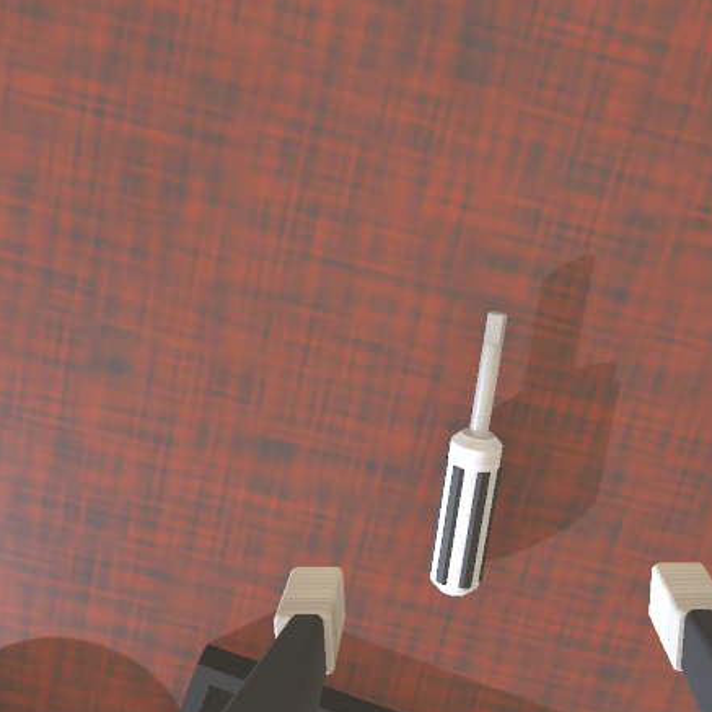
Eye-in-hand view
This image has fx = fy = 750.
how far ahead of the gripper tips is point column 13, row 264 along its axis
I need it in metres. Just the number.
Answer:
0.110
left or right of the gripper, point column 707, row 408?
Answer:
right
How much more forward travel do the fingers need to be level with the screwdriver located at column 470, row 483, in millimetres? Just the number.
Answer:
89
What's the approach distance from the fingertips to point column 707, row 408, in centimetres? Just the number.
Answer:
10.6
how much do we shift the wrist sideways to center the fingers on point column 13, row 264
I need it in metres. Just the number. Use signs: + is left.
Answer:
0.150
